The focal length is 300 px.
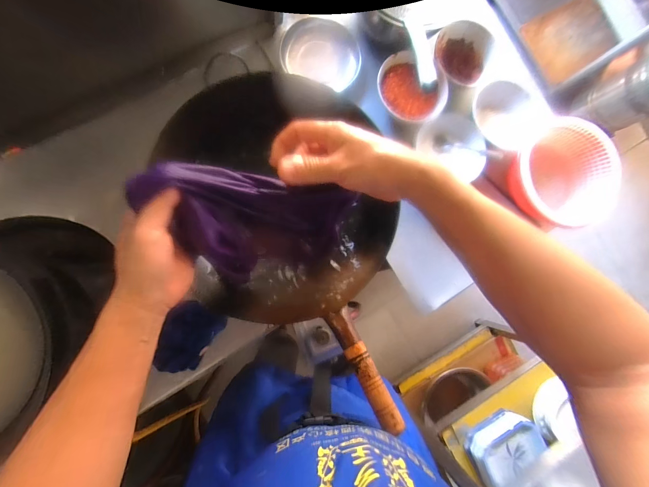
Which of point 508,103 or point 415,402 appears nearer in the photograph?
point 508,103

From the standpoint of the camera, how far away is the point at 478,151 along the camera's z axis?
0.642 meters

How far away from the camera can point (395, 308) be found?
5.019 ft

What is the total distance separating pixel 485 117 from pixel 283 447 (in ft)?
2.545

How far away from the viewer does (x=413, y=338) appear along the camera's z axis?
4.931 ft

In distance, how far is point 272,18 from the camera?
0.660 m

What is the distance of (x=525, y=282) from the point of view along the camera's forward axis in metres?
0.261

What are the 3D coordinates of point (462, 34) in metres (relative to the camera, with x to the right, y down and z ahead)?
(0.309, -0.467, 0.670)

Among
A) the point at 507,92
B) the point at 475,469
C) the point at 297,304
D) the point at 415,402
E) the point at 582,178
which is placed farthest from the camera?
the point at 415,402

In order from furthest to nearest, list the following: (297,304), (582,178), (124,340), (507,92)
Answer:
(582,178)
(507,92)
(297,304)
(124,340)

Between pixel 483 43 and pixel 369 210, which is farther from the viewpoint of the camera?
pixel 483 43

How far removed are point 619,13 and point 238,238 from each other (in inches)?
65.40

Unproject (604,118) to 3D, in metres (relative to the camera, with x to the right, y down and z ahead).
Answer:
(1.175, -0.525, 1.259)

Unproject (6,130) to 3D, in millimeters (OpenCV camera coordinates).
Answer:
(-719, -255, 678)

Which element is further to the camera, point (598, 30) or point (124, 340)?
point (598, 30)

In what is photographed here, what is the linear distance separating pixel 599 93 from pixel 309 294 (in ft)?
4.984

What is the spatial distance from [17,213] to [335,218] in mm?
654

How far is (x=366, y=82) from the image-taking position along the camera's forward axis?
703 mm

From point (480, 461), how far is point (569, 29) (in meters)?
1.712

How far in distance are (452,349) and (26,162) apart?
5.193ft

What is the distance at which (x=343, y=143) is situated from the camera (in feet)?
0.965

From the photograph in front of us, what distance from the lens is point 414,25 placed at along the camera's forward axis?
1.845 ft

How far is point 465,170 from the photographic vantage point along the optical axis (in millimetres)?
661
